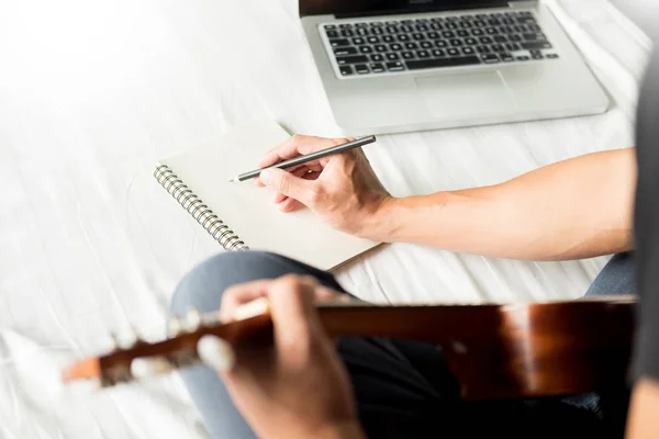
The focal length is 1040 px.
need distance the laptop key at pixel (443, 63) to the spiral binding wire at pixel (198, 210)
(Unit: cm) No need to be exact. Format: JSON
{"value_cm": 40}
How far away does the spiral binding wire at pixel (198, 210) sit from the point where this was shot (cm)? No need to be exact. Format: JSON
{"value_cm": 112}
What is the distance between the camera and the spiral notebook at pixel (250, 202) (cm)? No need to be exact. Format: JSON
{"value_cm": 114}
